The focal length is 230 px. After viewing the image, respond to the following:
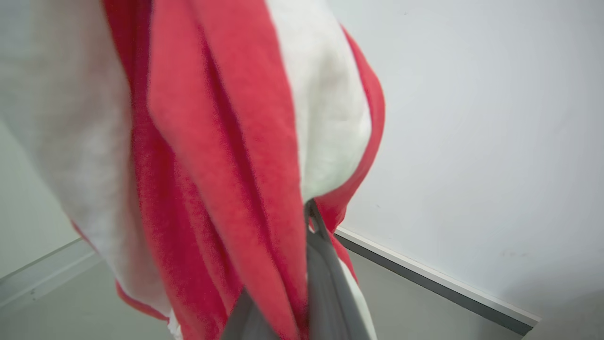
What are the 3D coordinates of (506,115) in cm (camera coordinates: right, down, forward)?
(34.3, -12.2, 36.5)

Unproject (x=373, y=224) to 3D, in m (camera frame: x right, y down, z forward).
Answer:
(0.206, 0.097, 0.642)

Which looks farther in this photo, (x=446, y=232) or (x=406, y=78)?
(x=446, y=232)

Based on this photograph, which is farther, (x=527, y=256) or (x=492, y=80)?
(x=527, y=256)

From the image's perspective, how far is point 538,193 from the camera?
382 millimetres

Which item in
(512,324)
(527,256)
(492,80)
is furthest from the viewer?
(512,324)

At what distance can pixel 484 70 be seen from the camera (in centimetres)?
35.7

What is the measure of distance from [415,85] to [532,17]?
17.8cm

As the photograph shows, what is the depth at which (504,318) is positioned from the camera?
0.508 m

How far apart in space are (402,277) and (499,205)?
32.4cm

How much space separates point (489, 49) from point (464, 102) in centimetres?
8.3

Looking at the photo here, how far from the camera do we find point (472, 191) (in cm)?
44.8

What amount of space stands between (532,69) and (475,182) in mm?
204

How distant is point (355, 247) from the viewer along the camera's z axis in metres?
0.715

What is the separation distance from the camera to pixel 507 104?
358 mm

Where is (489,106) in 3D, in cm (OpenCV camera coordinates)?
(32.1, -14.0, 37.4)

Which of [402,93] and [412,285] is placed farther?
[412,285]

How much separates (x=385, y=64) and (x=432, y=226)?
37.6 cm

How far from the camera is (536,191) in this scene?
38.2 centimetres

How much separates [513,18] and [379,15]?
0.682 feet

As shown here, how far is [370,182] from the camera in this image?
58.6 centimetres

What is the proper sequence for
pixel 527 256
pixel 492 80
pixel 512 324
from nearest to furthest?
pixel 492 80, pixel 527 256, pixel 512 324

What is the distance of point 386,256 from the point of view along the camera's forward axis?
649 millimetres
